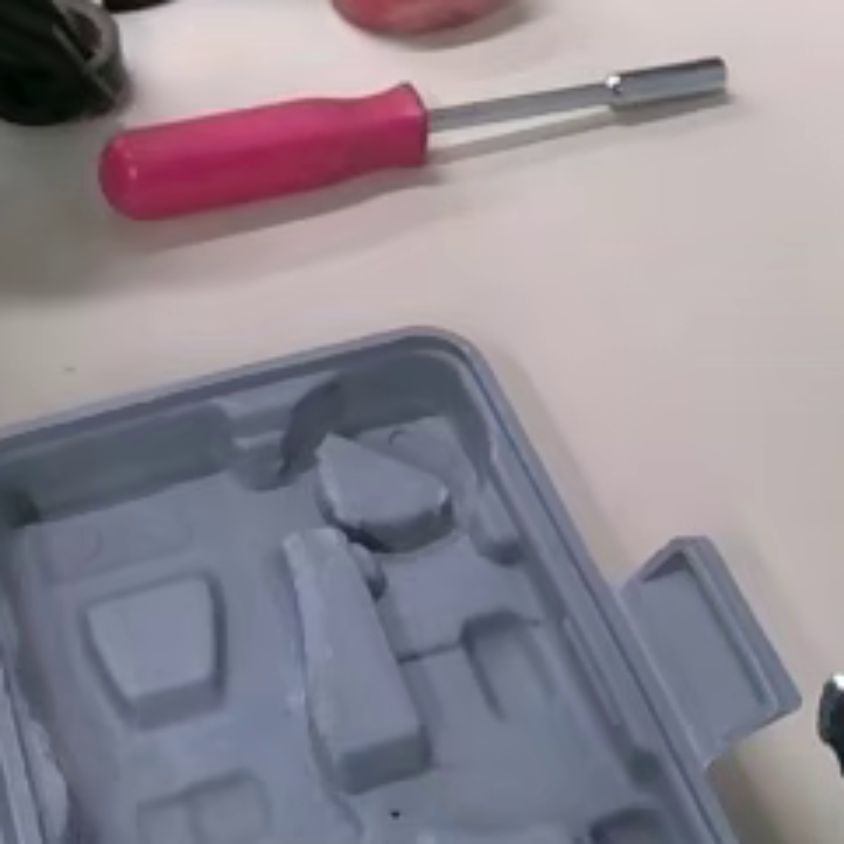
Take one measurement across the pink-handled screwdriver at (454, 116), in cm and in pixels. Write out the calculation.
Real size ≈ 17.5 cm
Endpoints: (103, 182), (723, 66)
Apparent size = √((723 − 103)² + (182 − 66)²) = 631 px
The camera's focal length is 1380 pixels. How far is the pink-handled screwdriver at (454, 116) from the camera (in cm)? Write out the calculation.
Distance from the camera = focal length × real size ÷ apparent size = 1380 × 17.5 ÷ 631 = 38.3 cm
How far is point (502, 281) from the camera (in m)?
0.34
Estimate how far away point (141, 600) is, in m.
0.29
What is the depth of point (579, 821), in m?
0.25
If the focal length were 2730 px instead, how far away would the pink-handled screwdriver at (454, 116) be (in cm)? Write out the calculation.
Distance from the camera = focal length × real size ÷ apparent size = 2730 × 17.5 ÷ 631 = 75.7 cm
